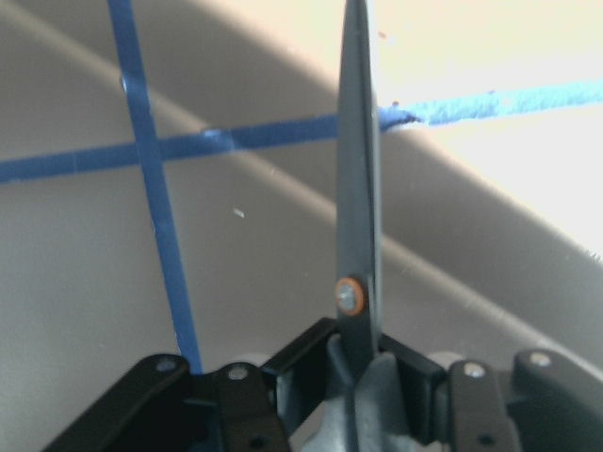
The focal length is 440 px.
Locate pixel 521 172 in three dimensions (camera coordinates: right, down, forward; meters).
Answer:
(0.085, -0.021, 0.177)

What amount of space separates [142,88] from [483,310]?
173 millimetres

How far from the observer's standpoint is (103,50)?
0.185 meters

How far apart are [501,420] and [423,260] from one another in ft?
0.353

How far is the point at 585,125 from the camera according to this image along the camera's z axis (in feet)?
0.561

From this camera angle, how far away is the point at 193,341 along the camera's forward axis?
20.6 cm

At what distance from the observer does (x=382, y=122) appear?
0.583 feet

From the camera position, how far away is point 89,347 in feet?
0.695

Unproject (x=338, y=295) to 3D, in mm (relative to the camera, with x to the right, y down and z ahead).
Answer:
(9, 20, 127)

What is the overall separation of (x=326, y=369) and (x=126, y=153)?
127 mm

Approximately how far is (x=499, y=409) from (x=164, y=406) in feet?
0.230

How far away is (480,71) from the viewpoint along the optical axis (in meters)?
0.171

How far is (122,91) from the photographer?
0.616ft

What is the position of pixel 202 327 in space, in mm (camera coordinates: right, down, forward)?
(-50, 47, 204)

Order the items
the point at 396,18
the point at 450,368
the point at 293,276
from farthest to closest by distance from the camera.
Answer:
the point at 293,276 > the point at 396,18 > the point at 450,368

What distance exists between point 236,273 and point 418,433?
0.358 feet

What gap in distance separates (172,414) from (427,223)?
125mm

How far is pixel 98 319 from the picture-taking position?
0.208 meters

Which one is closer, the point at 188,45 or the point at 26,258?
the point at 188,45

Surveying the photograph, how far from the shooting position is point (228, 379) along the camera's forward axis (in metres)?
0.101

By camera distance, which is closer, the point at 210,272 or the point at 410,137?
the point at 410,137

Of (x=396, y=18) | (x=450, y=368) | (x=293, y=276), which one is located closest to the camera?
(x=450, y=368)

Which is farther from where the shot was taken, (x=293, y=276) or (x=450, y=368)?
(x=293, y=276)
